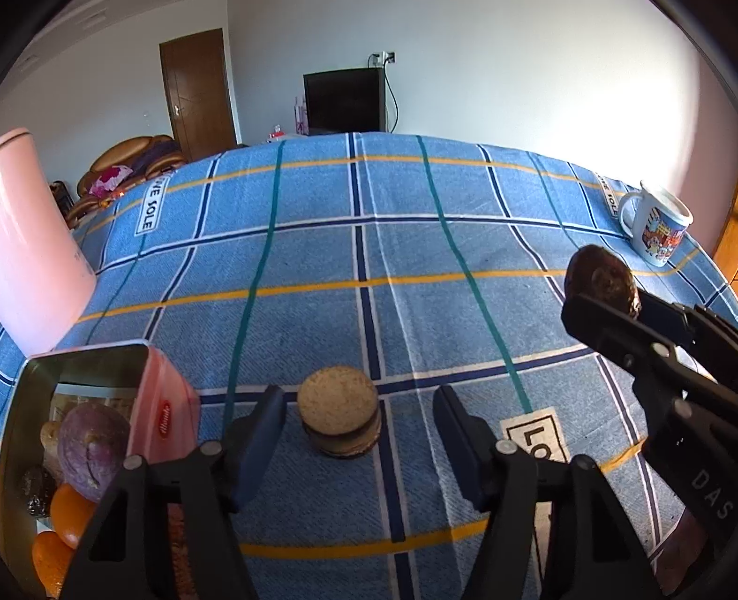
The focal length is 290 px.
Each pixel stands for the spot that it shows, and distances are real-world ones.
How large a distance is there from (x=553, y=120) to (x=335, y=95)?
1214mm

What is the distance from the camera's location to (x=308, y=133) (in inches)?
71.20

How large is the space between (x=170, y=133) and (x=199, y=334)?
4.203 metres

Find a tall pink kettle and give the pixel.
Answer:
(34, 250)

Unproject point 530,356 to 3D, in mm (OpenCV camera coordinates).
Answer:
(99, 33, 153)

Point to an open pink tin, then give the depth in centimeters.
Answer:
(156,372), 9.5 centimeters

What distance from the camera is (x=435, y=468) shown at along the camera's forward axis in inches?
4.30

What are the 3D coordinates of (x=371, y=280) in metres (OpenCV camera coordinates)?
(0.001, -0.013, 0.198)

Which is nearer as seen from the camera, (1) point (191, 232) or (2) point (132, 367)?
(2) point (132, 367)

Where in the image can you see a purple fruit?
(90, 449)

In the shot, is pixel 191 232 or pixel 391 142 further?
pixel 391 142

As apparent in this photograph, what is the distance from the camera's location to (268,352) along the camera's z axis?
0.153 meters

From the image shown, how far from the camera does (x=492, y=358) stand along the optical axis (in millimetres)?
152

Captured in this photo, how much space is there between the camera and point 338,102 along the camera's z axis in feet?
4.652

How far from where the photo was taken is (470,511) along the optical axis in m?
0.093

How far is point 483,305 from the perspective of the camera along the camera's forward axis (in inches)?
7.21

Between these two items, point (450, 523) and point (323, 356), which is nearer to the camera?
point (450, 523)

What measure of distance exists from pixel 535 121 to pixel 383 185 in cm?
108.4

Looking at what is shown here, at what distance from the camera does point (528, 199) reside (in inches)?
10.98

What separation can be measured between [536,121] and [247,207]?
118.5 centimetres
